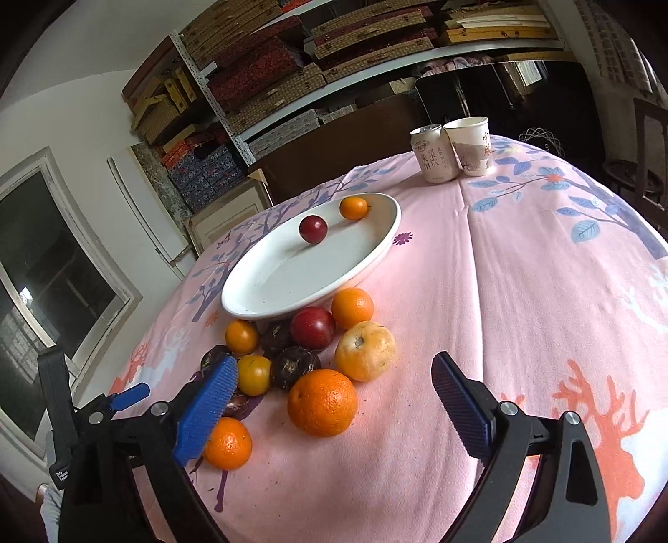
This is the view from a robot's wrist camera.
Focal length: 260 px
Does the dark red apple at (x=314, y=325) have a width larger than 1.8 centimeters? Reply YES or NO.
YES

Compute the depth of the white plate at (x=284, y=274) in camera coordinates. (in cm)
35.1 centimeters

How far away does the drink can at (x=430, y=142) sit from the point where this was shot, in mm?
324 millimeters

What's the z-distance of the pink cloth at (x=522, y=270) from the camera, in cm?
17.1 centimeters

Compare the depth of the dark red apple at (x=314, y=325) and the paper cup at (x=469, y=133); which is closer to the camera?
the dark red apple

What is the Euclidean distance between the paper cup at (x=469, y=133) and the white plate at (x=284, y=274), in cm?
33.3 centimeters

